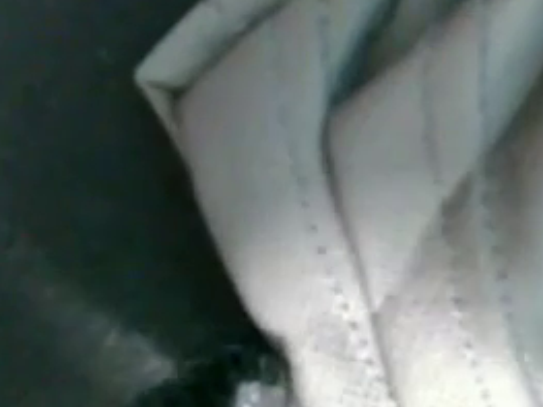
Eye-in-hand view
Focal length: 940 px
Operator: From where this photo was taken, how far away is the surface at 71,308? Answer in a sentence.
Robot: The camera's distance to the surface at 71,308 comes out to 128 millimeters.
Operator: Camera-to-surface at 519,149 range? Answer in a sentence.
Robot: Relative to the camera, the surface at 519,149 sits at a depth of 115 millimeters.
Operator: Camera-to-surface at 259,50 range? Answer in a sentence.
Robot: In this image, the depth of the surface at 259,50 is roughly 113 millimeters.
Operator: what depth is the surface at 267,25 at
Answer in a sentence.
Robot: By my estimate, the surface at 267,25 is 113 millimeters from the camera.
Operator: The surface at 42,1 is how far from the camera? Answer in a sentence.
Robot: From where the picture was taken, the surface at 42,1 is about 114 millimeters away.
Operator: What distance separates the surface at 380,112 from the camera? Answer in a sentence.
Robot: The z-distance from the camera to the surface at 380,112 is 114 millimeters.
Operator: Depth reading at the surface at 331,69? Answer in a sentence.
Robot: From where the picture was taken, the surface at 331,69 is about 113 millimeters away.
